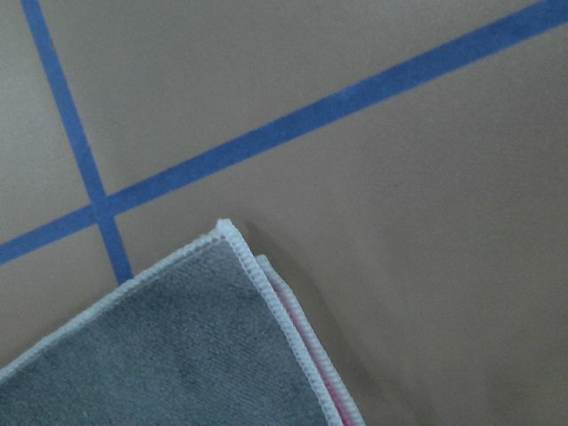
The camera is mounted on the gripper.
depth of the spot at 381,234 Approx. 15.6 cm.
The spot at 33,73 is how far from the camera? Approx. 20.5 cm.
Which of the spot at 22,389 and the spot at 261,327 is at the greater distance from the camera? The spot at 22,389.
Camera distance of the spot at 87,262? Approx. 20.2 cm.
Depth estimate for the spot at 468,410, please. Approx. 15.1 cm.
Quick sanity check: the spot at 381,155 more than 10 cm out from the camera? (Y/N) Y.
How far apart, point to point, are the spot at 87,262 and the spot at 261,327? Approx. 9.6 cm.
